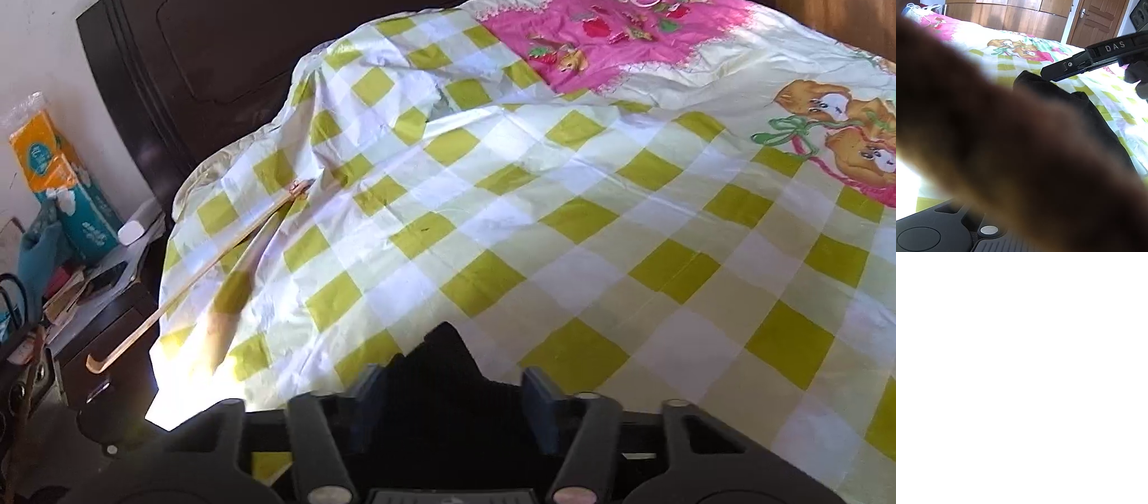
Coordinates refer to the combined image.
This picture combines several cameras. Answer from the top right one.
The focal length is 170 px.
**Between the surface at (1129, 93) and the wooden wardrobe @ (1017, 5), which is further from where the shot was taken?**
the wooden wardrobe @ (1017, 5)

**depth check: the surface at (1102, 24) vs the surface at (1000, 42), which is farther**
the surface at (1102, 24)

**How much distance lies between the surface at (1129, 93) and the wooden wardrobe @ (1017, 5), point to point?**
6.7ft

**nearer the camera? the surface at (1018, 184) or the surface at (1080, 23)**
the surface at (1018, 184)

